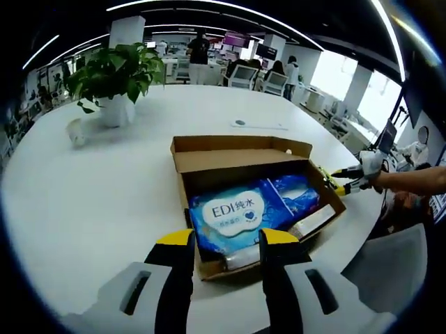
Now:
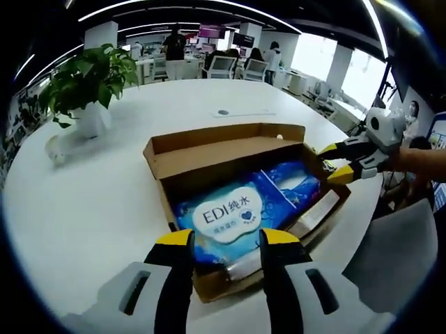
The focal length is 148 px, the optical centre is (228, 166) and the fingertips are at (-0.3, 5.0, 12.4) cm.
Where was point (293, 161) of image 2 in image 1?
[297, 175]
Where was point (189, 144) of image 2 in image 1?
[207, 147]
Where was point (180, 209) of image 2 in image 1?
[192, 202]
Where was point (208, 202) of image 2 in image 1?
[217, 200]
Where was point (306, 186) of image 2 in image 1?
[305, 198]
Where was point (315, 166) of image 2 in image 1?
[317, 182]
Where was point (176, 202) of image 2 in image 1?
[191, 195]
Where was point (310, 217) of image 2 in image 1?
[305, 225]
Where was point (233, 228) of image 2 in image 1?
[236, 224]
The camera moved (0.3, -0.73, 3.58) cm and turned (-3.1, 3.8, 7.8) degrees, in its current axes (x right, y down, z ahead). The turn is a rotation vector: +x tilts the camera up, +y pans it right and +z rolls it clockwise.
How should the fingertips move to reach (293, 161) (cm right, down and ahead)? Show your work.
Match in image 1: (297, 175)
Lens distortion: small
With the camera's turn undone = (297, 175) rotated by (3.1, -3.8, -7.8) degrees = (285, 158)
Disparity in x = 285 - 293 = -8 px, too small to triangulate
Depth by eye ~ 28.9 cm
Right of the camera ~ 13.6 cm
Down from the camera ~ -0.9 cm
Offset = (right, down, depth) - fingertips = (13.6, -0.9, 28.9) - (-0.3, 5.0, 12.4) = (13.9, -5.9, 16.5) cm
Between the fingers? no
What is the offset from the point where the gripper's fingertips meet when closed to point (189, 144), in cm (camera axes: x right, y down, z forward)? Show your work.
Match in image 1: (207, 147)
Lens distortion: small
With the camera's turn undone = (207, 147) rotated by (3.1, -3.8, -7.8) degrees = (194, 142)
Disparity in x = 194 - 189 = 5 px, too small to triangulate
Depth by eye ~ 32.8 cm
Right of the camera ~ -8.9 cm
Down from the camera ~ -5.0 cm
Offset = (right, down, depth) - fingertips = (-8.9, -5.0, 32.8) - (-0.3, 5.0, 12.4) = (-8.6, -10.0, 20.4) cm
Between the fingers? no
